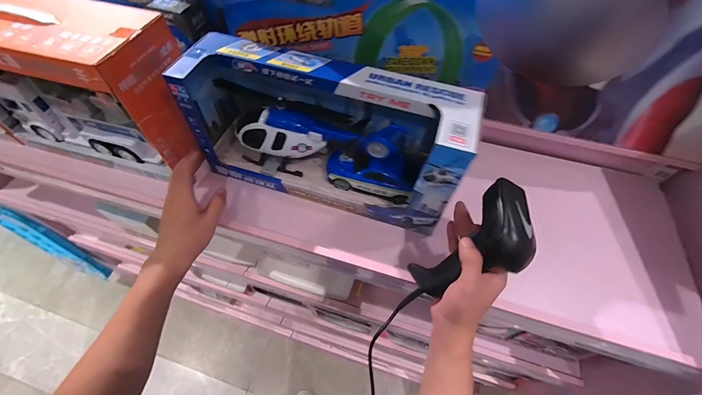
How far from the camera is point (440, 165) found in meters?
0.35

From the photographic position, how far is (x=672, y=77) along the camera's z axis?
0.41 m

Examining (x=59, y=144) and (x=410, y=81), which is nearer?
(x=410, y=81)

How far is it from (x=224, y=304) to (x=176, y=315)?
48.8 centimetres

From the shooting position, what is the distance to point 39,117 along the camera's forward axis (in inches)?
19.56

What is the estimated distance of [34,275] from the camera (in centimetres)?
159.8

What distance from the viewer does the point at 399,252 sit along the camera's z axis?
0.47m

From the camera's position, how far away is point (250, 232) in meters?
0.47

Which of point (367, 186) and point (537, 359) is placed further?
point (537, 359)

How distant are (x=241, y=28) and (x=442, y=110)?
0.33 meters

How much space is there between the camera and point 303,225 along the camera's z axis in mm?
543

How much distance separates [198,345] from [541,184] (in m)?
1.63

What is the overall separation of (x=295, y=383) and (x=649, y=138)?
1.47 meters

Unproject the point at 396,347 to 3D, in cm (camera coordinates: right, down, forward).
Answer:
(13.5, 44.3, 88.8)

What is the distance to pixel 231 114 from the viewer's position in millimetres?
529

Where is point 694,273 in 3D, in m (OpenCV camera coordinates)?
(0.532, 0.118, 0.466)

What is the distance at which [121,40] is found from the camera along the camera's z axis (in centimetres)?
36.5

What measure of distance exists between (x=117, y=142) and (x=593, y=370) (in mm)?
977

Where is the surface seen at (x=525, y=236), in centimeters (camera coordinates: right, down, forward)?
(19.0, 4.3, 32.8)

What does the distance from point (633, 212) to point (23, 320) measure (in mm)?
2423

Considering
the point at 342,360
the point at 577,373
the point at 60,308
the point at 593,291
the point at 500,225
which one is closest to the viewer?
the point at 500,225

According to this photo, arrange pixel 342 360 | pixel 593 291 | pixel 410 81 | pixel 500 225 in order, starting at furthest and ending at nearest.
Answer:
1. pixel 342 360
2. pixel 593 291
3. pixel 410 81
4. pixel 500 225

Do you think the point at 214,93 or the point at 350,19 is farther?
the point at 214,93
